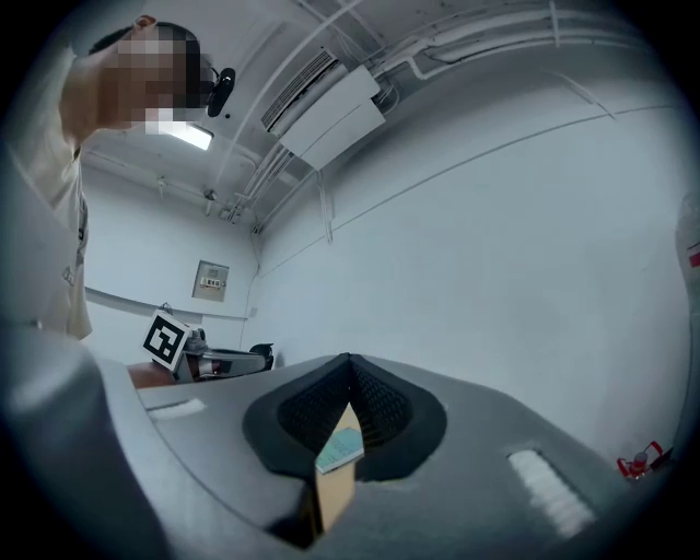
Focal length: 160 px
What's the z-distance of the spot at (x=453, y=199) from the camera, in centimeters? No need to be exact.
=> 80 centimeters
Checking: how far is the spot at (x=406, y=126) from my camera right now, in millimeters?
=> 1148 millimeters
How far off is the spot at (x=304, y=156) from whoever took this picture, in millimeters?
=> 1350 millimeters
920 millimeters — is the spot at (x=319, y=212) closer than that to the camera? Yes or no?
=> No
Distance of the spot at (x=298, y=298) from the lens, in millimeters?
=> 1532 millimeters
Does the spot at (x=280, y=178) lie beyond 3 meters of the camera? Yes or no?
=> No
